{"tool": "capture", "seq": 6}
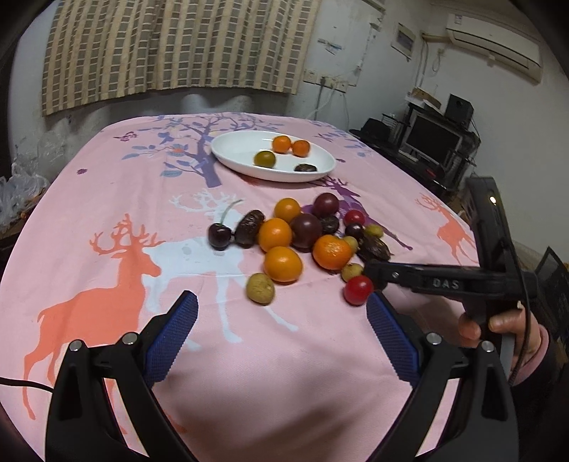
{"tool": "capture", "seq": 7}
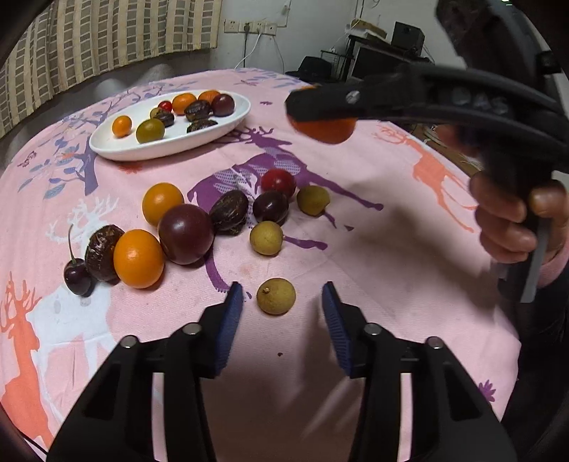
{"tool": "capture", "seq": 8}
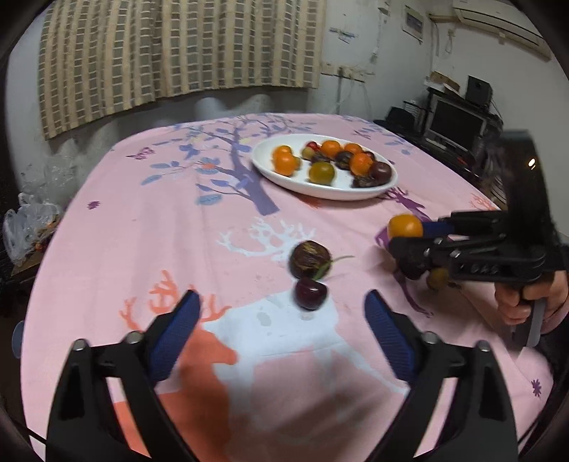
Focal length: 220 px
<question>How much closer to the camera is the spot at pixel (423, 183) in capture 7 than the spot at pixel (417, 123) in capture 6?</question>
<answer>40in</answer>
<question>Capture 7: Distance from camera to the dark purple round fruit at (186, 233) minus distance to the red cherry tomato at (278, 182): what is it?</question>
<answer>roughly -2in</answer>
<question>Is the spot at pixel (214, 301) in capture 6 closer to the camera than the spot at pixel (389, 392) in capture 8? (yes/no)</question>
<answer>no</answer>
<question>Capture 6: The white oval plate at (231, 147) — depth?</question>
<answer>roughly 17in</answer>
